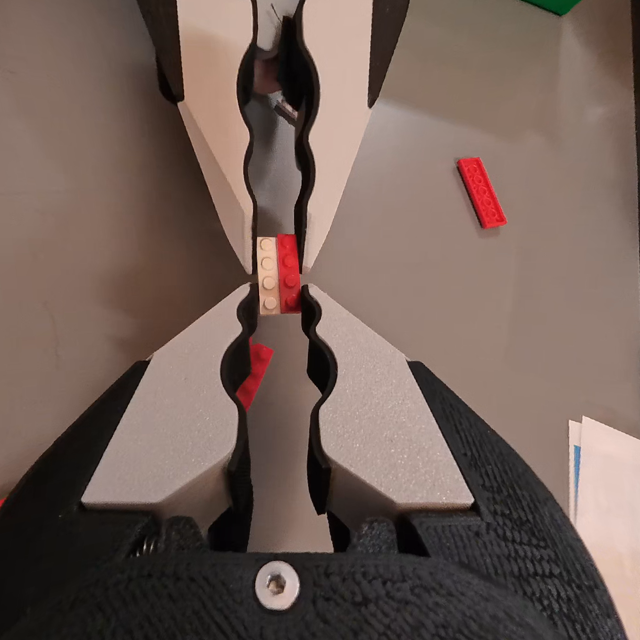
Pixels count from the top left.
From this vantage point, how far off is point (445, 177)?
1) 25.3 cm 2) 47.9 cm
1) 25.3 cm
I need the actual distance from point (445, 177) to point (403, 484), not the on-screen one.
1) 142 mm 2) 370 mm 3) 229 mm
3) 229 mm
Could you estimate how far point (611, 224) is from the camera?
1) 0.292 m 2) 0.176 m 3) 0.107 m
1) 0.292 m
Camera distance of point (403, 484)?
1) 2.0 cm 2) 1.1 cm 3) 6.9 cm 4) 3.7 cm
3) 6.9 cm
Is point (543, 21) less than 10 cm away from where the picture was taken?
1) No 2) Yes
1) No
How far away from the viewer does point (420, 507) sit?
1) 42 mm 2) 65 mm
2) 65 mm
